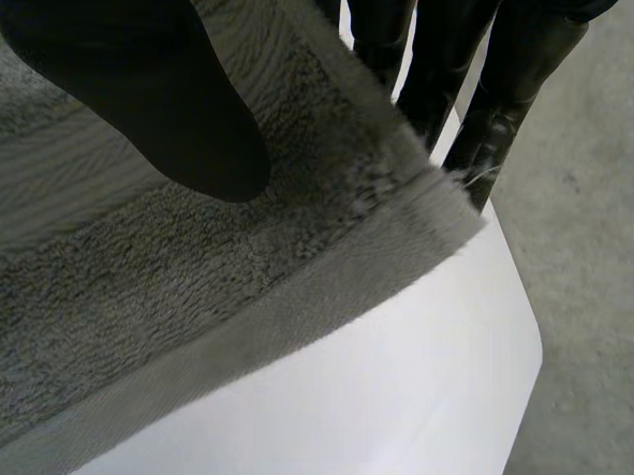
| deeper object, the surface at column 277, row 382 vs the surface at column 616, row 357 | surface at column 616, row 357 |
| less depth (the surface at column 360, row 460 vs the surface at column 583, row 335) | surface at column 360, row 460 |
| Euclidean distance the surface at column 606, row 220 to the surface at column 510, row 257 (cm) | 13.3 |
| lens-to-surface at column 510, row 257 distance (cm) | 62.8 |
